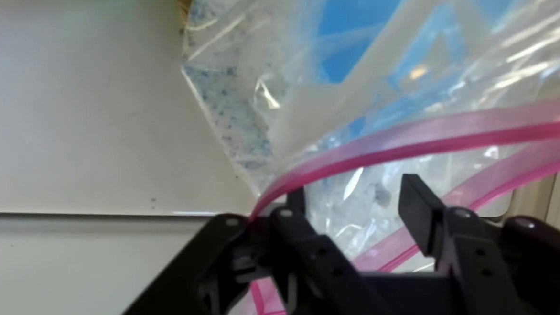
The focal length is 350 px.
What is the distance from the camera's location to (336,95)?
7.06 inches

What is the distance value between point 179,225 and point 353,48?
128 mm

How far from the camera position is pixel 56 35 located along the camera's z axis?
0.480ft

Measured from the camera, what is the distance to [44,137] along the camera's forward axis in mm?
153

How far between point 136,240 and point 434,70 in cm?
18.3

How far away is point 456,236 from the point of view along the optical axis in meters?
0.102

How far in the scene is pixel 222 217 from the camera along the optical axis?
0.118 metres

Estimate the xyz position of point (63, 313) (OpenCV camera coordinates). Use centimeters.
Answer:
(-10.2, 7.4, 16.9)

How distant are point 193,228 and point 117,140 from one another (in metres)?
0.059

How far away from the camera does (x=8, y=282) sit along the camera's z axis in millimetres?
158

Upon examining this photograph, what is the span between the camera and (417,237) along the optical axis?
0.471ft

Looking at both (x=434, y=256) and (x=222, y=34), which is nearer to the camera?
(x=434, y=256)

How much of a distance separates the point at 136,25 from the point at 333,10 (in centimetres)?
9.1

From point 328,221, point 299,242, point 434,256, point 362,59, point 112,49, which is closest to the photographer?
point 299,242

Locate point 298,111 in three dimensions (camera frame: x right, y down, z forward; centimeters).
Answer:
(1.0, -2.3, 17.9)

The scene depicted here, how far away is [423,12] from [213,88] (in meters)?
0.118

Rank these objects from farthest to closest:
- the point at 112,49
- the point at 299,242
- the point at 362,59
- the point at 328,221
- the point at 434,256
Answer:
the point at 328,221
the point at 362,59
the point at 112,49
the point at 434,256
the point at 299,242

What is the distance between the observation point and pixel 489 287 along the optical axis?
0.080 m

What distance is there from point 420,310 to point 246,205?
12.7cm

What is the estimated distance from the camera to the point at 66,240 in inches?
6.48

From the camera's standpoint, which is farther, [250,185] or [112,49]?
[250,185]

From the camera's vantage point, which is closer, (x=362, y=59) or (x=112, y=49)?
(x=112, y=49)

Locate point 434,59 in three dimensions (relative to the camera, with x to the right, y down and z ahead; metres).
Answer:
(0.086, -0.055, 0.194)
